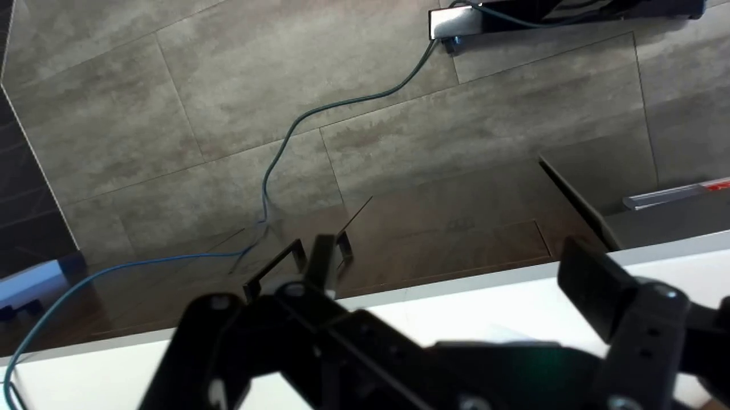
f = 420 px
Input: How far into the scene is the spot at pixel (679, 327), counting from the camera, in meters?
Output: 0.092
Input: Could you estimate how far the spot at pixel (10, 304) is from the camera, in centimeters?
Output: 135.8
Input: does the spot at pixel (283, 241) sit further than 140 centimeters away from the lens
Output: No
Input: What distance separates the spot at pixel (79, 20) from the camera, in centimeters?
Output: 151.8
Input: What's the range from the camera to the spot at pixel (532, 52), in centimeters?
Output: 119.2
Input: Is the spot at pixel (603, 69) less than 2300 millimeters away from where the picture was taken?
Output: Yes
